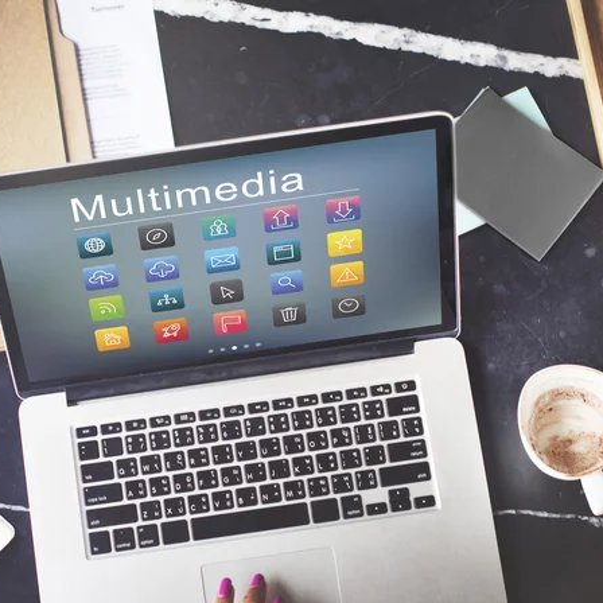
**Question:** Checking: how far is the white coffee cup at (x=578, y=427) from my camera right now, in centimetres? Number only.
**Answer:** 97.8

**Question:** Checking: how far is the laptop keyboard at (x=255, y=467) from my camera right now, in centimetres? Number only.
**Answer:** 96.3

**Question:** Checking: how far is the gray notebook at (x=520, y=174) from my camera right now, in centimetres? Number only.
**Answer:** 101.2

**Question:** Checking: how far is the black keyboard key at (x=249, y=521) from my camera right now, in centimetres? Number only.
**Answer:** 95.9

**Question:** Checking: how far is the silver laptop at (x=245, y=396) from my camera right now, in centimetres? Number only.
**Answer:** 97.3

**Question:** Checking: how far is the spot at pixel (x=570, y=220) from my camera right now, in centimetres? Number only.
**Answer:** 101.1

